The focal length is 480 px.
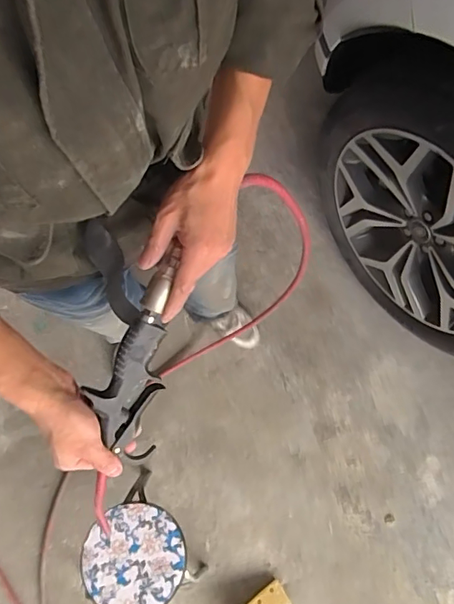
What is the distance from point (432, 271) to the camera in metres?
1.19

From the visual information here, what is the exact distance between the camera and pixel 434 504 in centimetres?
133.2

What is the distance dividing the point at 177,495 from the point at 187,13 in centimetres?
123.9

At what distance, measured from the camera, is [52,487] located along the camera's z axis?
1.27 meters

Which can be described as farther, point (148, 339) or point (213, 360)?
point (213, 360)

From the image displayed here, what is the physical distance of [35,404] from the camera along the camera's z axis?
43.3cm

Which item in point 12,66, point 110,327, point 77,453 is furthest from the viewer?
point 110,327

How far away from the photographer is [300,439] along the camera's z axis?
1.37 m

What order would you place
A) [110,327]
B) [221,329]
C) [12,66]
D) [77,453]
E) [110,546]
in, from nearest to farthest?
[12,66], [77,453], [110,327], [110,546], [221,329]

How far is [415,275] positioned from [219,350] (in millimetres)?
586

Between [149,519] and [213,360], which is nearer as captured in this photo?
[149,519]

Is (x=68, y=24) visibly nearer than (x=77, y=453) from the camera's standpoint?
Yes

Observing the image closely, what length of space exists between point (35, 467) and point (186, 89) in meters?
1.22

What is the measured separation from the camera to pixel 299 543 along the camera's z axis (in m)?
1.28

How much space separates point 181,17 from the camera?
0.28 metres

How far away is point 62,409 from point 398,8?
81.6 centimetres

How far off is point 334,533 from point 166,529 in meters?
0.50

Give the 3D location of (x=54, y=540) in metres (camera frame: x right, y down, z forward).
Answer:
(-0.444, 0.616, 1.230)

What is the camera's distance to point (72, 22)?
0.820ft

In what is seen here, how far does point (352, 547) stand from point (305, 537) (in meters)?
0.13

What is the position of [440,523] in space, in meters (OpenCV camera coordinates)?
(0.587, 0.611, 1.313)

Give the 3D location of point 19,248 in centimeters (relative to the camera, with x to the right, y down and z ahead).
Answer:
(-18.4, -4.7, 42.3)

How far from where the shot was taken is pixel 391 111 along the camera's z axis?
0.96 metres
